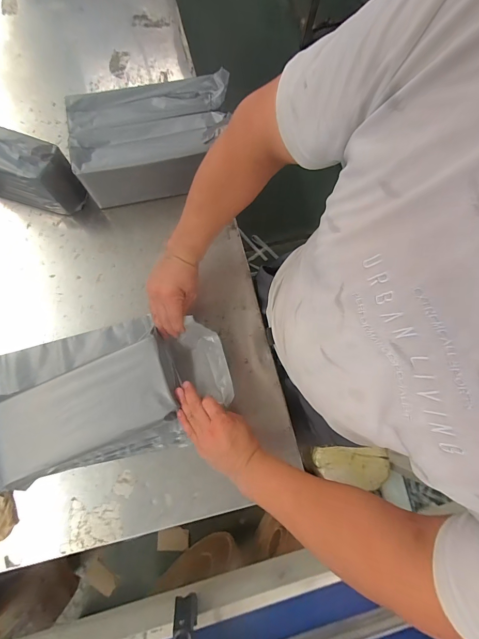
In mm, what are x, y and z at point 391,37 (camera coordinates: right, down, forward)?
(104, -193, 203)

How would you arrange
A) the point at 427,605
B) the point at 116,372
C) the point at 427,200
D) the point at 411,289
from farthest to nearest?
the point at 116,372 > the point at 427,605 > the point at 411,289 > the point at 427,200

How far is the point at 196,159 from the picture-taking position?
0.573 meters

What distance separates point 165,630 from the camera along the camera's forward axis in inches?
28.15

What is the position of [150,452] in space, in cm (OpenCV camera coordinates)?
(-17.4, 25.0, 60.8)

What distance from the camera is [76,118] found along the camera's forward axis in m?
0.553

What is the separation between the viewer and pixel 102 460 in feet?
1.961

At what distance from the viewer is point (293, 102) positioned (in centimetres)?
29.8

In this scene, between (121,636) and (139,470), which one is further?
(121,636)

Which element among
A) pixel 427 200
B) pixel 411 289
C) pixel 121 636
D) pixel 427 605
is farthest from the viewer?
pixel 121 636

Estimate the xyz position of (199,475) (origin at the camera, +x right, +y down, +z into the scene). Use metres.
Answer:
(-0.080, 0.293, 0.619)

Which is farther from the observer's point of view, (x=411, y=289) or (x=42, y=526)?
(x=42, y=526)

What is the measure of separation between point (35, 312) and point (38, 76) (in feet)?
2.139

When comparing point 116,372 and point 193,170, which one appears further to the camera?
point 193,170

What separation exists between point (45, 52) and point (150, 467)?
109.0 centimetres

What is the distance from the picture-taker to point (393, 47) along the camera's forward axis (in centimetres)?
20.2

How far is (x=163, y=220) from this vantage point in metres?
0.678

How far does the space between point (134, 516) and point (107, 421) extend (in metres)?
0.217

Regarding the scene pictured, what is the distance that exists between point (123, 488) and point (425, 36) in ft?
2.393

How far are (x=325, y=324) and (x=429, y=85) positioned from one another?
0.204 meters

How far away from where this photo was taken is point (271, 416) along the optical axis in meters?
0.638

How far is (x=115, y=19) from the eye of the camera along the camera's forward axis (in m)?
0.756

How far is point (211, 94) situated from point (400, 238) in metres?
0.544
